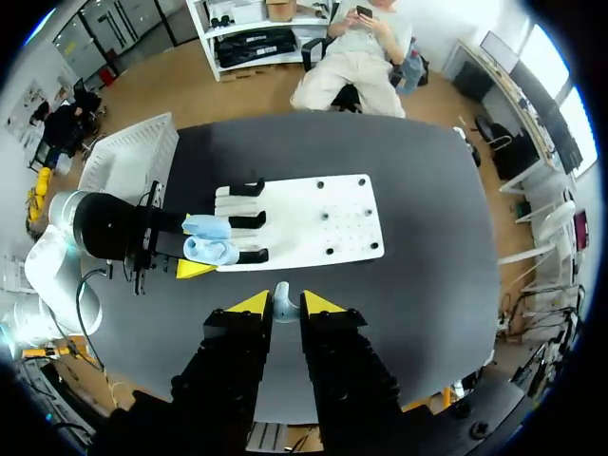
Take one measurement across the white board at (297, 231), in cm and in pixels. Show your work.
True span ≈ 15.7 cm
Opposite edges: (293, 180), (301, 267)
Span in the image = √((301 - 293)² + (267 - 180)²) = 87 px
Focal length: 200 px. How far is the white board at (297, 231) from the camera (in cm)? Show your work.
Depth = focal length · true span / span in the image = 200 · 15.7 / 87 = 36.1 cm
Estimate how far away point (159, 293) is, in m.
0.323
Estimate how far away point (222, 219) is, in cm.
16.4
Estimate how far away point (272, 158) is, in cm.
39.2
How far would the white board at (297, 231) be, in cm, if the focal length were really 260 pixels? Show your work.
Depth = focal length · true span / span in the image = 260 · 15.7 / 87 = 46.9 cm
